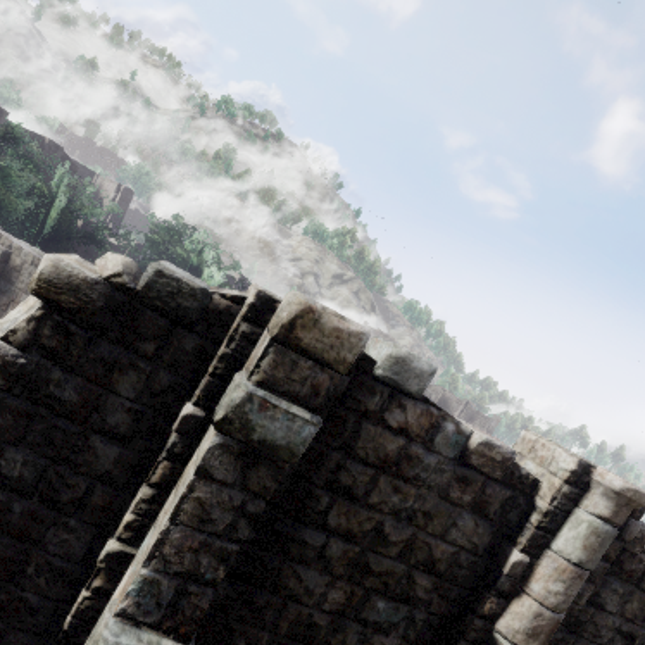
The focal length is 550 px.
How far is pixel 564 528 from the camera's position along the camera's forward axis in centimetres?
635

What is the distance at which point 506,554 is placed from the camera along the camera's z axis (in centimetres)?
645

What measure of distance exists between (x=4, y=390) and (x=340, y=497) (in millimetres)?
3694

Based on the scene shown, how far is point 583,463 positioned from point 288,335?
4.08 metres

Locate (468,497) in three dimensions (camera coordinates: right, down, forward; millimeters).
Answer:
(1798, 2178, 6493)

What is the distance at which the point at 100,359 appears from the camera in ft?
18.7

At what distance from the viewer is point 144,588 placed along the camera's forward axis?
4703 mm

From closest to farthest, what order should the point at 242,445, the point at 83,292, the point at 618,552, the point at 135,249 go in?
the point at 242,445 < the point at 83,292 < the point at 618,552 < the point at 135,249

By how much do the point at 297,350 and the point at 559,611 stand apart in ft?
15.1

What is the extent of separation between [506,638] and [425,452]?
2.52 meters

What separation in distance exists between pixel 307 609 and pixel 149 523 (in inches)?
87.9

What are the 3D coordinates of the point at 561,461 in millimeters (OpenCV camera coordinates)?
(2972, 1752, 6586)

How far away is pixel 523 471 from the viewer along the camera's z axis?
21.6ft

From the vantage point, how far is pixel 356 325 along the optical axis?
5.01 meters

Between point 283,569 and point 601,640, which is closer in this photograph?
point 283,569

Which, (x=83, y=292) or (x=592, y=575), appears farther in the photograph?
(x=592, y=575)

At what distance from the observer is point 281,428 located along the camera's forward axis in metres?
4.83

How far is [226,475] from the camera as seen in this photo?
4.87 meters

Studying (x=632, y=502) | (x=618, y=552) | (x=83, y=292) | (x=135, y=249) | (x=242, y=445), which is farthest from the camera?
(x=135, y=249)

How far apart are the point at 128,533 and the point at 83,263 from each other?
9.40 feet

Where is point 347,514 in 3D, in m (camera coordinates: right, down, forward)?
(0.30, 2.30, 6.26)

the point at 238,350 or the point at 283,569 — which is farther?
the point at 283,569

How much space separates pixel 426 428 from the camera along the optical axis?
20.8 feet
